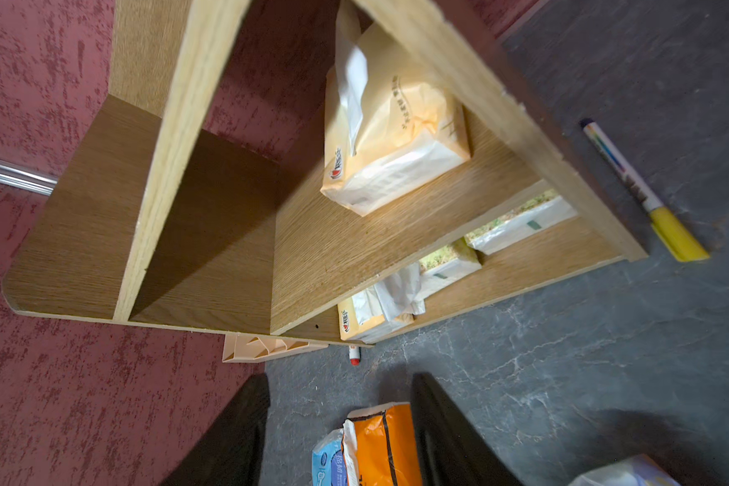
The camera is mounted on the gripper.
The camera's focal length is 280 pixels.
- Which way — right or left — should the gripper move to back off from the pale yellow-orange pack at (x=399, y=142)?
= left
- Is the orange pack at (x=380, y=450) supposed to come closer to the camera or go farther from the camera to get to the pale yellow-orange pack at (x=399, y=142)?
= closer
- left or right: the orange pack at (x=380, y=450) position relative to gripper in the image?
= right
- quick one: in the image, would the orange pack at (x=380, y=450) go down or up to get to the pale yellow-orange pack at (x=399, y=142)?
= up
